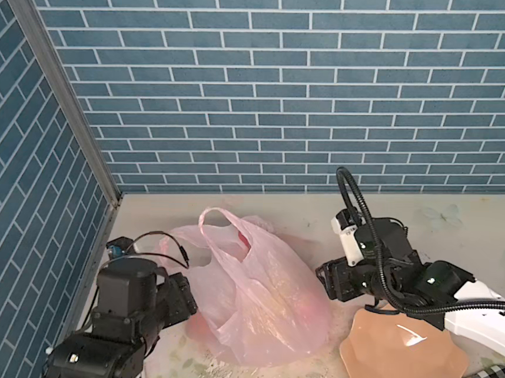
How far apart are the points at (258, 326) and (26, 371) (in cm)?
49.3
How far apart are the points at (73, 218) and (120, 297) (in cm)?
68.3
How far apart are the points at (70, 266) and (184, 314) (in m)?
0.578
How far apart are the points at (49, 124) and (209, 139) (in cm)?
36.1
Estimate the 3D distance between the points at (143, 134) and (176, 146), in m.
0.085
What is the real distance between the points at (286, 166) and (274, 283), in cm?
44.3
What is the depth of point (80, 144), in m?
1.100
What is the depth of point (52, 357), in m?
0.474
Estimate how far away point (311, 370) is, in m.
0.912
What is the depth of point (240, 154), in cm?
117.0
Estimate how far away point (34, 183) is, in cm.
91.0
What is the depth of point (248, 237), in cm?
85.7
